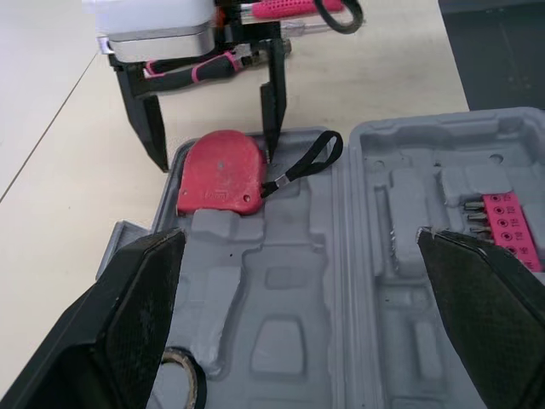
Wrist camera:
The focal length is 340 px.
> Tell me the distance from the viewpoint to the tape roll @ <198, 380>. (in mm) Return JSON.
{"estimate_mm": 169}
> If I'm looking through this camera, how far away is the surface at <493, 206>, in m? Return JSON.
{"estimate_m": 0.177}
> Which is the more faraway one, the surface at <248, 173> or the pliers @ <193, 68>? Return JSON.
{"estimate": "pliers @ <193, 68>"}
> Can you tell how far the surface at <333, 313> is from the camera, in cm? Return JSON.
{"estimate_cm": 16.8}
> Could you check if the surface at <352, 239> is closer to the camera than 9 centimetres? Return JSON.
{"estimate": false}
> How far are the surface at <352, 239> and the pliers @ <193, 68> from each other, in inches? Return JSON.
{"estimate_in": 9.3}
